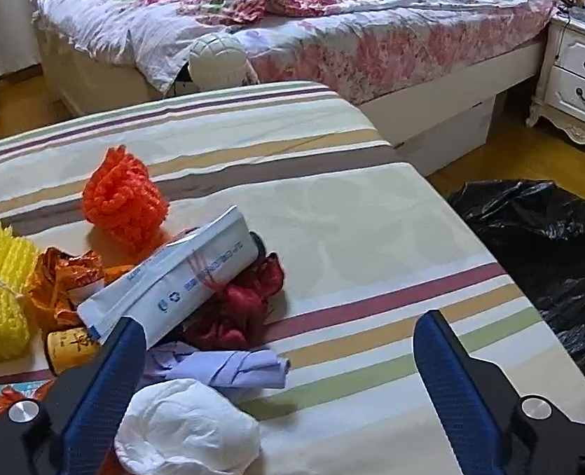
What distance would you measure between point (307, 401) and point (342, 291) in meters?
0.072

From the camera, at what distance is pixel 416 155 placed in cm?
128.9

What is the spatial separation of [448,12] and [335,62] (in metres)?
0.470

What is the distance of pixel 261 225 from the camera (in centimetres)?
28.2

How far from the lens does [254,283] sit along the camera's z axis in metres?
0.219

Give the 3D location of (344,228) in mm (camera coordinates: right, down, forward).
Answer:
(34, -6, 281)

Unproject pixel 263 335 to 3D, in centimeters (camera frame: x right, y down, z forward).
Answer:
(-1.5, 5.1, 21.7)

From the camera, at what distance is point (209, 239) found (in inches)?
7.87

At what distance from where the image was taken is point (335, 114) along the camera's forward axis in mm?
411

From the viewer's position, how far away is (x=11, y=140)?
0.387 m

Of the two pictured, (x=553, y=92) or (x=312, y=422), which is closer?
(x=312, y=422)

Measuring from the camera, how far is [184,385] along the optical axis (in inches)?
6.04

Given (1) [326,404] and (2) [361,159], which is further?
(2) [361,159]

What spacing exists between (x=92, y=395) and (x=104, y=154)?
321 millimetres

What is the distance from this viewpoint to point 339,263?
256mm

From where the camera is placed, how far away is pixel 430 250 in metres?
0.267

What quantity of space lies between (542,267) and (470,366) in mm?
429

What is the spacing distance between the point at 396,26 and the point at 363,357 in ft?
2.840

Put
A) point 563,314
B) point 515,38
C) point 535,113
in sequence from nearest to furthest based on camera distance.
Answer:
point 563,314 < point 515,38 < point 535,113

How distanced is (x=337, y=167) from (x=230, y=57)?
0.349 meters

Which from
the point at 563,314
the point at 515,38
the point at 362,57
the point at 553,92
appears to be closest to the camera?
the point at 563,314

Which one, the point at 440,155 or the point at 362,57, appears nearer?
the point at 362,57

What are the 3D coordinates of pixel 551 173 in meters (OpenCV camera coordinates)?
(1.020, -0.237, 1.460)
